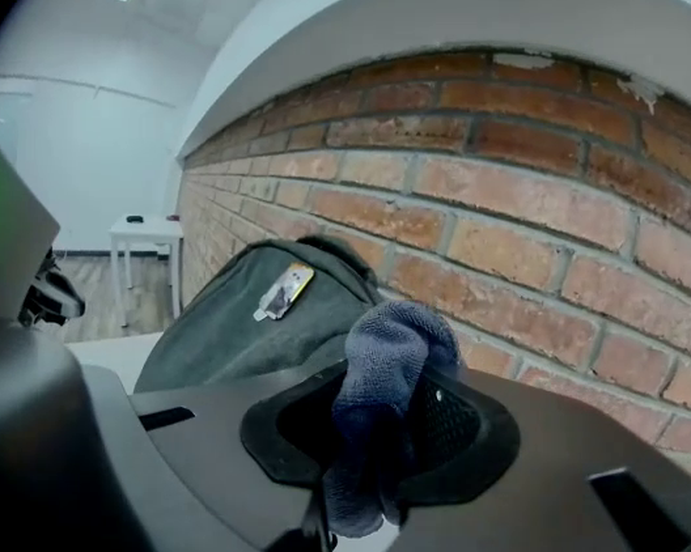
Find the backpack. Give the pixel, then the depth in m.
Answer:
[258,315], 0.220 m

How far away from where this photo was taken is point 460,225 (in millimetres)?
174

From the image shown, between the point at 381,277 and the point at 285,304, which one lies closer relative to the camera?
the point at 285,304

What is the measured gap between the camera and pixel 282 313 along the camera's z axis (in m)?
0.205

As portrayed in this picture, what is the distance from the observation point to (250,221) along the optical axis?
1.593 feet

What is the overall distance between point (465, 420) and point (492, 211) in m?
0.180

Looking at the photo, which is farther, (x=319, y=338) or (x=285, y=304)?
(x=285, y=304)

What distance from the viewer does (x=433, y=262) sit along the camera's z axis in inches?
7.70

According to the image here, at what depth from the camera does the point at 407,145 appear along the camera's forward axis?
20.5 cm

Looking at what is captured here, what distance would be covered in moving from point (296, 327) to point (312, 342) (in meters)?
0.029

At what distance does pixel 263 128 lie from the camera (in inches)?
18.25

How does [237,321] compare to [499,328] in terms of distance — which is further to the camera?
[237,321]

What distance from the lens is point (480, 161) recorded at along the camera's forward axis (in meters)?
0.153

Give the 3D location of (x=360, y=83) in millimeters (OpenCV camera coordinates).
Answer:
(11, -319, 246)

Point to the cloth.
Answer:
(385, 381)

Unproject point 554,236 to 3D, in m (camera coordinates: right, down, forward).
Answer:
(0.183, -0.033, 0.115)

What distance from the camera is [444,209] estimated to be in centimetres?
18.4

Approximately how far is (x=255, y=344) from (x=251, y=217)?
1.290ft

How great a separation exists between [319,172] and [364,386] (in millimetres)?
321
